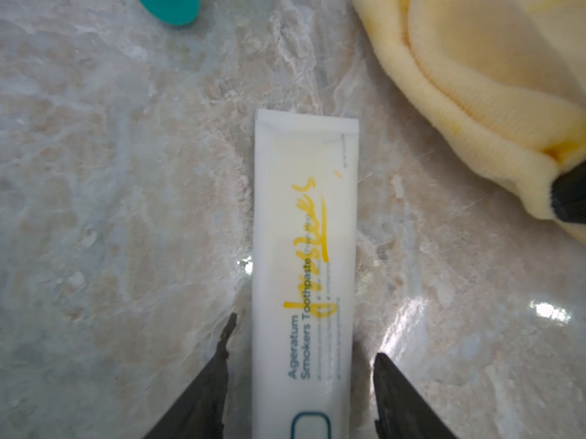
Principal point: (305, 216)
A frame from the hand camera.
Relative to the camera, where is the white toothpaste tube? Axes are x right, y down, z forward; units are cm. (0.1, -2.8, 10.3)
